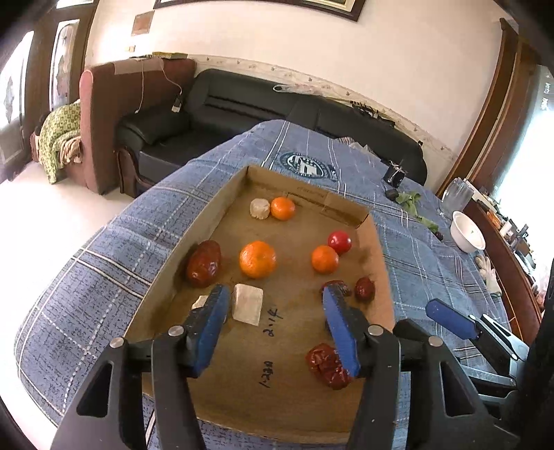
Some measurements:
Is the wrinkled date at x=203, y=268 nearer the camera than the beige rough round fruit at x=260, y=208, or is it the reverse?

wrinkled date

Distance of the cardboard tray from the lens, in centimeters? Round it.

12

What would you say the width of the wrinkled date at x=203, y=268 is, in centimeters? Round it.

3

